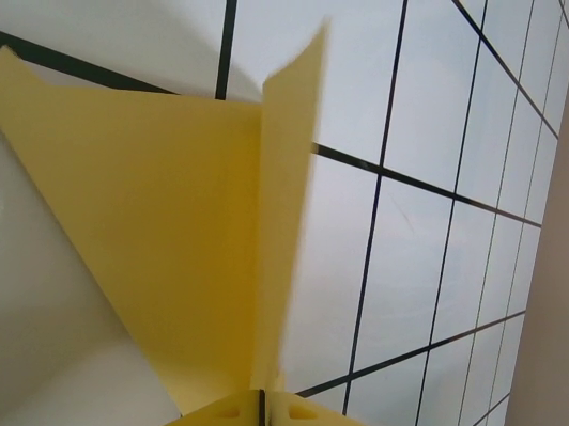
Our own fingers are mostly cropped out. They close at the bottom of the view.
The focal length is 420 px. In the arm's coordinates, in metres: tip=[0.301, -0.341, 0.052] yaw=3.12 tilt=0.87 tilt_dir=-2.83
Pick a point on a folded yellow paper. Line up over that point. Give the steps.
Folded yellow paper: at (165, 214)
Going straight down, the gripper lands at: (161, 360)
Error right in the picture ≈ 0.004 m
Error up in the picture ≈ 0.041 m
Picture right, in the arm's axes = (cos(yaw), sin(yaw)) = (cos(3.12), sin(3.12)) = (-1.000, 0.022)
Picture up, in the arm's axes = (-sin(yaw), cos(yaw)) = (-0.022, -1.000)
Move = error right × picture right + error up × picture up = 0.004 × (-1.000, 0.022) + 0.041 × (-0.022, -1.000) = (-0.005, -0.041) m
Target = tip + move = (0.301, -0.341) + (-0.005, -0.041) = (0.296, -0.382) m
Distance to move = √((-0.005)² + (-0.041)²) = 0.041 m
Lined up to begin with (within 0.02 m)? 0.041 ≥ 0.02, so no
